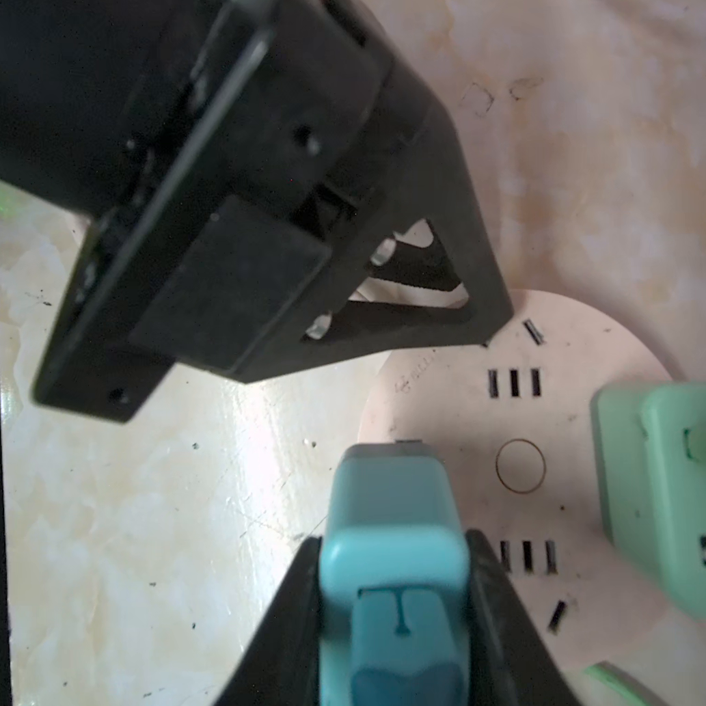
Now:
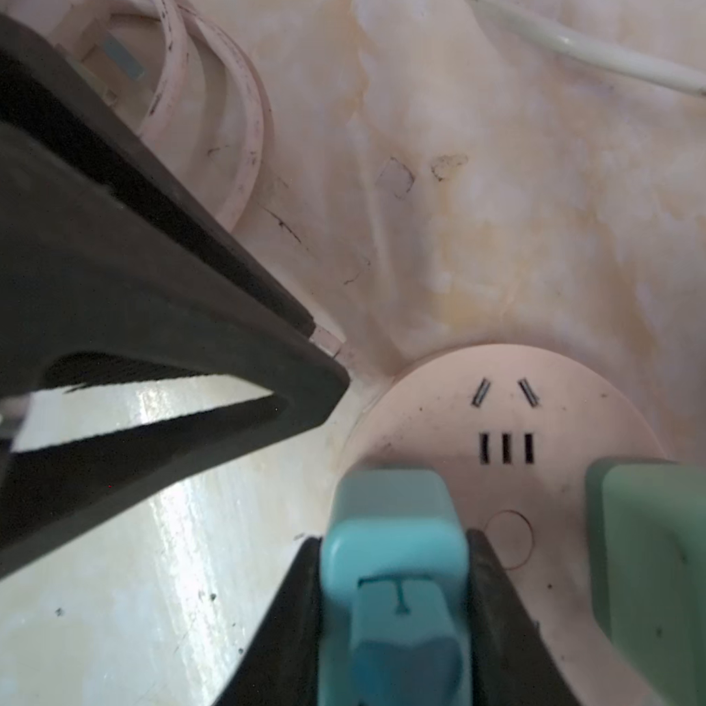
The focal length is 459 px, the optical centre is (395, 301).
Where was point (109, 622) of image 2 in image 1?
[231, 458]
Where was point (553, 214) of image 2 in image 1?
[626, 123]
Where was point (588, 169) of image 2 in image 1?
[662, 81]
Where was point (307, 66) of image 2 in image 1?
[403, 12]
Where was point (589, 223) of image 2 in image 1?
[662, 130]
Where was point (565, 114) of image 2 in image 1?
[639, 34]
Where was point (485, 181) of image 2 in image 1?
[560, 97]
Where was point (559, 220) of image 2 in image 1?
[632, 129]
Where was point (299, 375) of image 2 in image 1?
moved
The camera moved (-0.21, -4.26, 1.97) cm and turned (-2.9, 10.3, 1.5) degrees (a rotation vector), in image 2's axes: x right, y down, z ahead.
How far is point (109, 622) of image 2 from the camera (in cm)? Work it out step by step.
Match in image 1: (231, 458)
Lens distortion: small, but non-square pixels can throw off triangulation
Estimated depth ≈ 13.7 cm
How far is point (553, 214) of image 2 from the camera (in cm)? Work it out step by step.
Match in image 1: (626, 123)
Lens distortion: small, but non-square pixels can throw off triangulation
Estimated depth ≈ 15.5 cm
